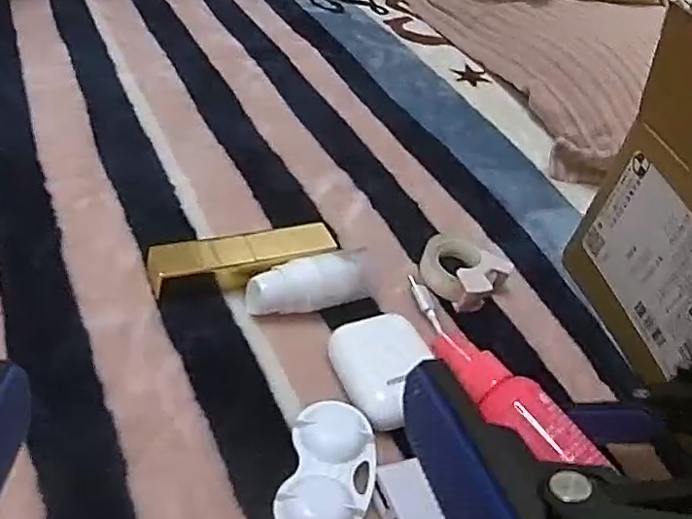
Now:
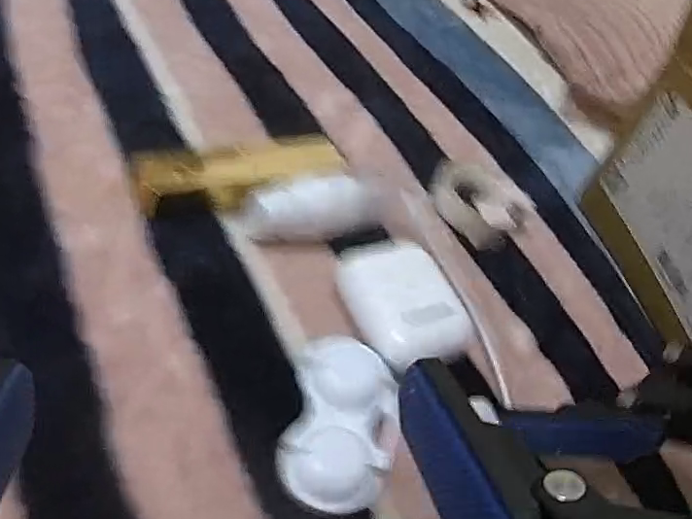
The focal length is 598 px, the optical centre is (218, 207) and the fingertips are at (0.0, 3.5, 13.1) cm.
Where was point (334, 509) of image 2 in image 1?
out of view
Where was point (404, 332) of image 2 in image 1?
[388, 392]
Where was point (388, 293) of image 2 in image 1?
[373, 358]
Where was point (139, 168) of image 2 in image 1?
[151, 255]
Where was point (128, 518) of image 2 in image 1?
out of view
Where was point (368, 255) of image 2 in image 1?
[357, 325]
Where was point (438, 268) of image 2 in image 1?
[419, 335]
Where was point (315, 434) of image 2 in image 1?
[303, 482]
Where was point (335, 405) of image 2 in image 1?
[322, 458]
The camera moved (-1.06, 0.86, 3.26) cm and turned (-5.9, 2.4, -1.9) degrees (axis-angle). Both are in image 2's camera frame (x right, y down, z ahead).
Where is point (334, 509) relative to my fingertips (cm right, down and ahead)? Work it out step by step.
In image 1: out of view, so can't triangulate
Depth by eye ≈ 15.6 cm
Right of the camera ≈ 3.4 cm
Down from the camera ≈ 8.8 cm
Offset = (right, down, depth) - fingertips = (3.4, 8.8, 15.6) - (0.0, 3.5, 13.1) = (3.4, 5.3, 2.5) cm
Would closing now pinch that exact spot? no
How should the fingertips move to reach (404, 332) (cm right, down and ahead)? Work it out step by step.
In image 1: (388, 392)
Lens distortion: large, but it has little effect on this depth
With the camera's turn undone = (388, 392) rotated by (5.9, -2.4, 1.9) degrees = (352, 330)
Shift in x = 352 - 404 = -52 px
Pixels from centre = 352 - 218 = 134 px
Depth = (focal length × move right - pixels from centre × move ahead) / shift = (598 × (-1.06) - 134 × 3.26) / (-52) = (-633.88 - 436.84) / (-52) = -1070.72 / (-52) = 20.6 cm
Right of the camera ≈ 6.8 cm
Down from the camera ≈ 4.5 cm
Offset = (right, down, depth) - fingertips = (6.8, 4.5, 20.6) - (0.0, 3.5, 13.1) = (6.8, 1.0, 7.5) cm
Would closing now pinch that exact spot? no
